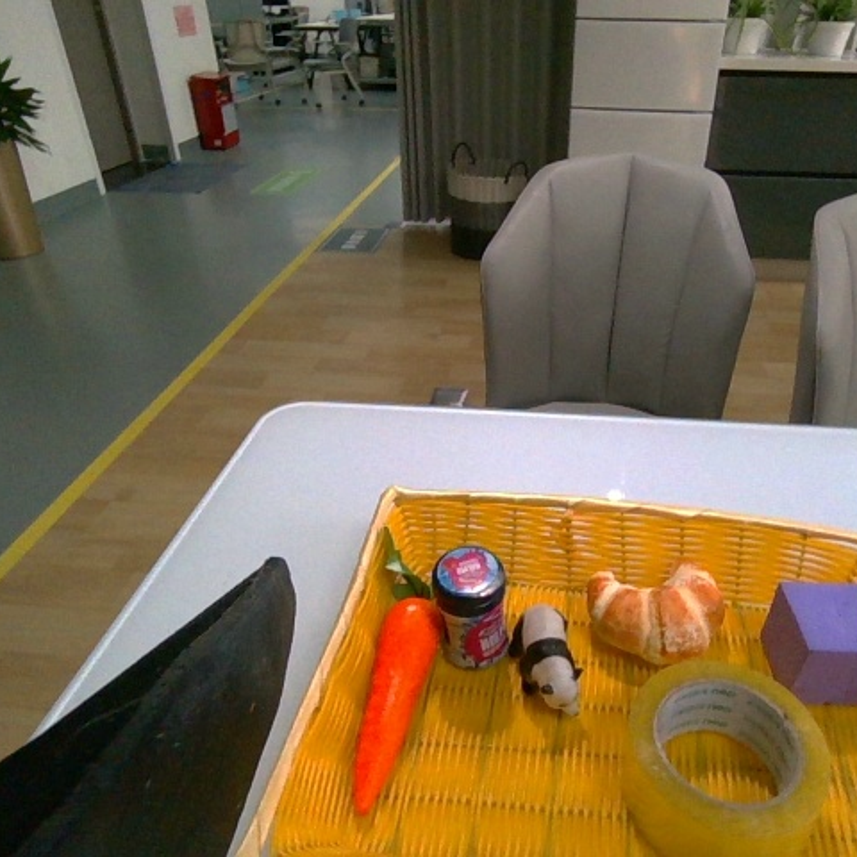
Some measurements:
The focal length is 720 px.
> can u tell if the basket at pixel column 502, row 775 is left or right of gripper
Left
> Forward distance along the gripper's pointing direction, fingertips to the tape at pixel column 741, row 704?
21.3 cm
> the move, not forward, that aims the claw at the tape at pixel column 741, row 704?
13.3 cm right, 28.5 cm down
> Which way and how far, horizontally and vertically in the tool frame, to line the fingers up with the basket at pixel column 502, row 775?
1.1 cm left, 31.9 cm down
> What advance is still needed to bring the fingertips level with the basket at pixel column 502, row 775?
19.0 cm
